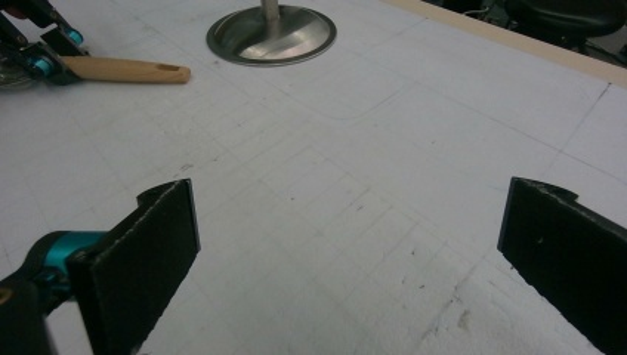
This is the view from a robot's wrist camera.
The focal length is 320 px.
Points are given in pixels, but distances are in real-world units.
Checking: how far is the spot at pixel column 187, row 19 from the spot at pixel column 389, row 147? Round it.
Answer:
12 in.
distance camera the spot at pixel column 389, row 147
Round it.
Answer:
10 in.
Check if the spot at pixel column 67, row 151 is closer to camera than the spot at pixel column 274, row 212. Answer yes or no.
Answer:
No.
Which is farther from the spot the photo was taken from, the spot at pixel column 132, row 24 or the spot at pixel column 540, row 315?
Answer:
The spot at pixel column 132, row 24.
how far away is the spot at pixel column 287, row 102 from the camera in this shot
Round it.
Answer:
11 in.
What depth would a depth sensor at the camera report for the spot at pixel column 187, row 19? Round it.
Answer:
16 in.
